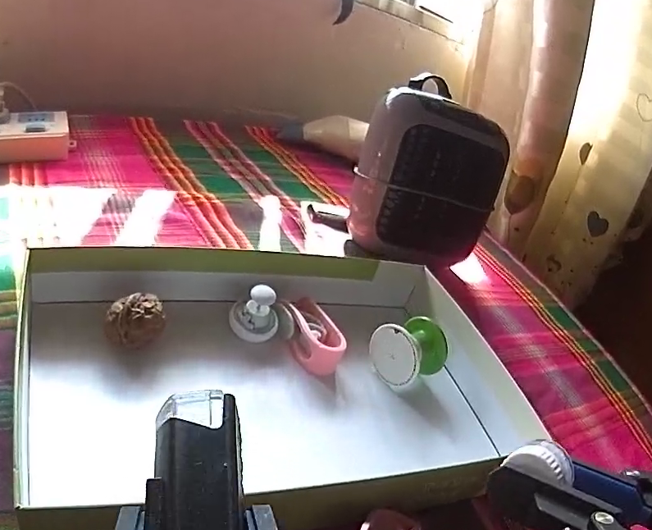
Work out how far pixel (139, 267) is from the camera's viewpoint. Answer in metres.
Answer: It's about 0.249 metres away.
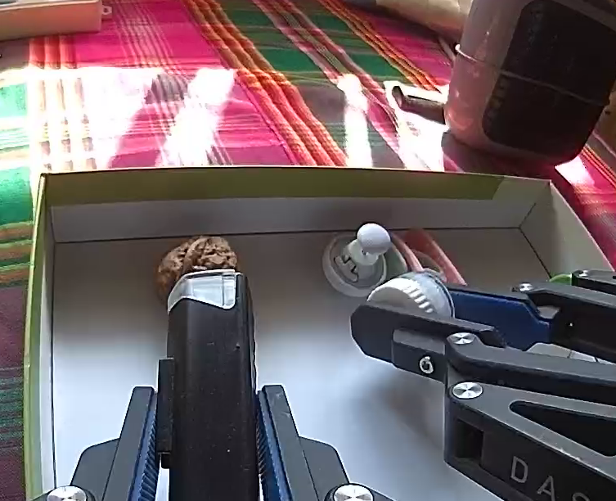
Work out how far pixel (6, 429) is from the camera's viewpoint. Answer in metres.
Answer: It's about 0.127 metres away.
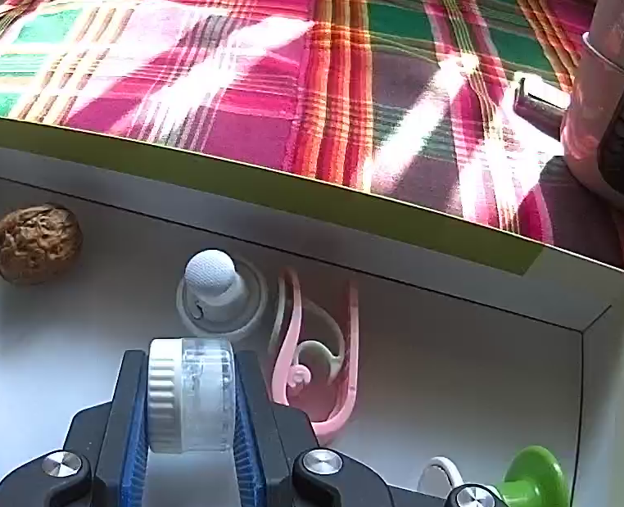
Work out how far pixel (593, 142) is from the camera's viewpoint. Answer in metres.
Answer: It's about 0.176 metres away.
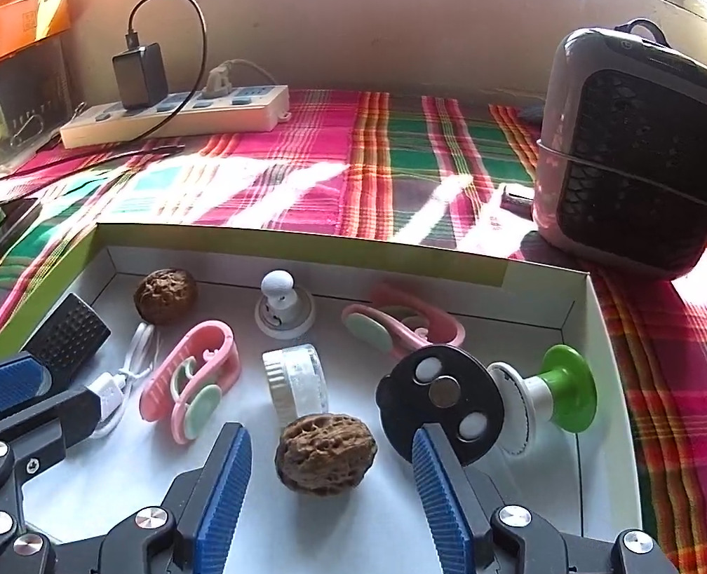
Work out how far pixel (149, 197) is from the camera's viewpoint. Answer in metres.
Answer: It's about 0.284 metres away.
